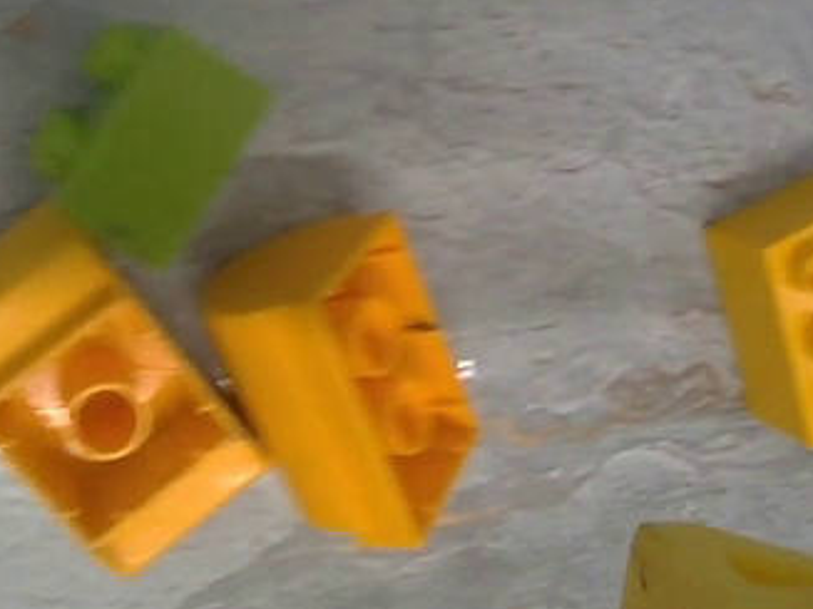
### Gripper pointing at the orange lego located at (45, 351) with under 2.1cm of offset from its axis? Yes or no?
no

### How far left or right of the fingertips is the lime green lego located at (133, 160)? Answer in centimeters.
Around 2.3cm left.

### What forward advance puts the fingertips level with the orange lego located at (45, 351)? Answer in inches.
That'd be 2.2in.

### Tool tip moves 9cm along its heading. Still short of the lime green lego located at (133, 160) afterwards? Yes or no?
no

